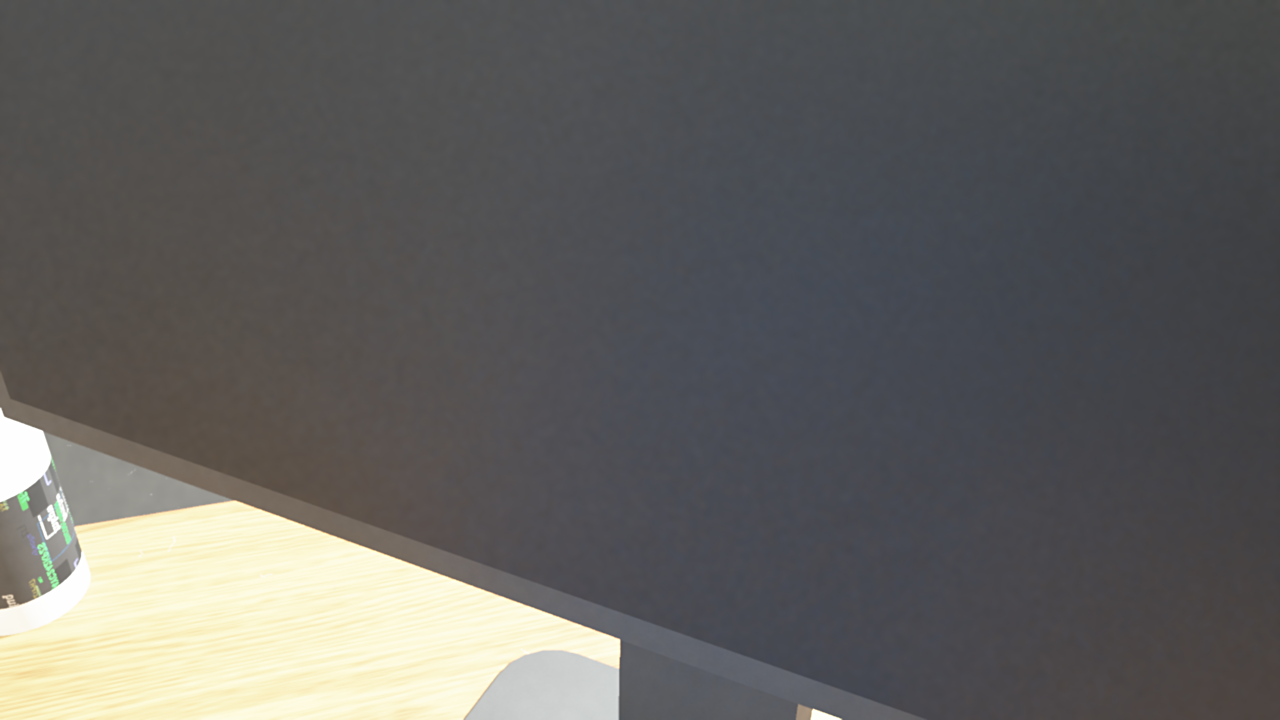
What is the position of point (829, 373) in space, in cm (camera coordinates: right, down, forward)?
(4.1, 0.3, 21.5)

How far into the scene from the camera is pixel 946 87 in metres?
0.179

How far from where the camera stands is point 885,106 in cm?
18.5

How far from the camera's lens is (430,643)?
44.9 centimetres

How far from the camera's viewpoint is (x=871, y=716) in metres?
0.256

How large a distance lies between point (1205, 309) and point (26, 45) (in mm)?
295

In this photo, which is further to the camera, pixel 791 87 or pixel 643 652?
pixel 643 652

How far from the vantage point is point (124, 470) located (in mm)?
1650

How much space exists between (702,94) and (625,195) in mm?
29

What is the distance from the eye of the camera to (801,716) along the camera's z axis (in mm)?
291

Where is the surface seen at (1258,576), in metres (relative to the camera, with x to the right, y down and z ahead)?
(0.120, 0.042, 0.195)

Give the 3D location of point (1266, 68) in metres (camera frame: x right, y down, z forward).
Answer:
(0.098, -0.046, 0.157)

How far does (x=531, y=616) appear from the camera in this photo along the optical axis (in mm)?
464

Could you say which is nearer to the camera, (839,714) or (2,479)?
(839,714)

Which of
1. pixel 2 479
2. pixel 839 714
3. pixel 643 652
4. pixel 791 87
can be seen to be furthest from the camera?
pixel 2 479

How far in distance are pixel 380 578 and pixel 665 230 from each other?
0.326 meters

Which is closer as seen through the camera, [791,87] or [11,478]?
[791,87]

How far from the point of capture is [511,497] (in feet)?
0.903

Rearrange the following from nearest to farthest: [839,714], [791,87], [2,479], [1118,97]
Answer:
[1118,97] → [791,87] → [839,714] → [2,479]

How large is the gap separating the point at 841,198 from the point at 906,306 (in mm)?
25

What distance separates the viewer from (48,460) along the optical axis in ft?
1.452

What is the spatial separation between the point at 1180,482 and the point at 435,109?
17.4 cm

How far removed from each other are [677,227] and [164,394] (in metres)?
0.197
